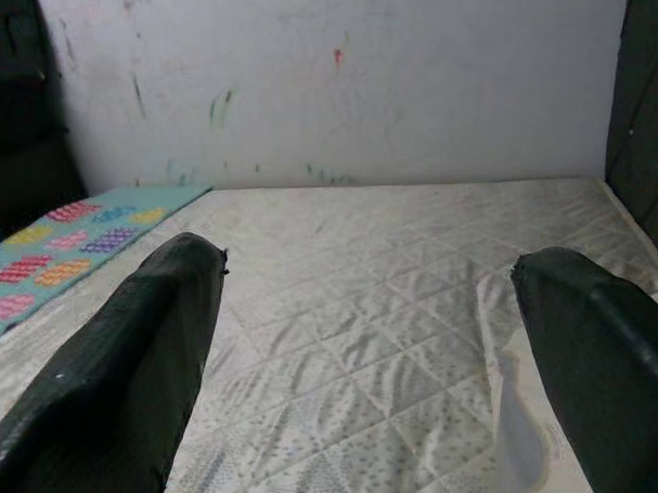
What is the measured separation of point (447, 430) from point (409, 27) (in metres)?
1.016

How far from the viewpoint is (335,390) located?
0.643 metres

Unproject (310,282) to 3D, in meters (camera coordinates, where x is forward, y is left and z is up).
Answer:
(0.918, 0.038, -0.074)

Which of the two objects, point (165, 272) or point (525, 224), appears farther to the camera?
point (525, 224)

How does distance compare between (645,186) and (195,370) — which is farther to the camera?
(645,186)

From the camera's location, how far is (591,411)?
0.076m

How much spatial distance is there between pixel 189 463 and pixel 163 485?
56.0cm

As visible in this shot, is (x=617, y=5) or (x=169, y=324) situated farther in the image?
(x=617, y=5)

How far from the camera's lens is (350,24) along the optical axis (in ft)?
3.980

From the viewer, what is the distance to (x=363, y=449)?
55.0 cm

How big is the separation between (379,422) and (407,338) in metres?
0.170

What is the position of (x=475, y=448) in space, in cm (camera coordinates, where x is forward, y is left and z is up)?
(53.4, -17.5, -24.2)

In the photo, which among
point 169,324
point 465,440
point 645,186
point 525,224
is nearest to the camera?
point 169,324

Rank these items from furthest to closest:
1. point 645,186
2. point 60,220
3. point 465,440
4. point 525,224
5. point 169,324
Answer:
point 60,220 → point 525,224 → point 645,186 → point 465,440 → point 169,324

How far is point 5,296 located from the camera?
1074 mm

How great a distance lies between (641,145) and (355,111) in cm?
72.6

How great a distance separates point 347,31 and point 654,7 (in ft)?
2.297

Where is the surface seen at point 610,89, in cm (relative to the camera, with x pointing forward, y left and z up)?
(107.1, -68.8, 38.4)

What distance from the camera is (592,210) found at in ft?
3.290

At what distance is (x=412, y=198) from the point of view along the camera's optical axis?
1.229 metres

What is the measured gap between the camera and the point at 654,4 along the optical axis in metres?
0.847

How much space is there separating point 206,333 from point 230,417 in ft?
1.920

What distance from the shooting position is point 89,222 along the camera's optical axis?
56.34 inches
